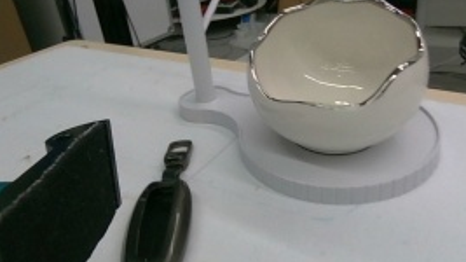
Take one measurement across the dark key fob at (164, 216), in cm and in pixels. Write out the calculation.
Real span ≈ 3.8 cm
Edges: (134, 209), (189, 222)
Apparent span = √((189 − 134)² + (222 − 209)²) = 57 px
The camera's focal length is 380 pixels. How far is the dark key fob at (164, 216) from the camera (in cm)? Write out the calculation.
Distance = focal length × real span / apparent span = 380 × 3.8 / 57 = 25.3 cm
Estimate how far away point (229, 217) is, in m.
0.261
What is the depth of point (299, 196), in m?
0.269
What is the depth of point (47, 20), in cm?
209.0
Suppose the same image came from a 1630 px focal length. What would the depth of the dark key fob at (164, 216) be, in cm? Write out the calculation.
Distance = focal length × real span / apparent span = 1630 × 3.8 / 57 = 108.7 cm
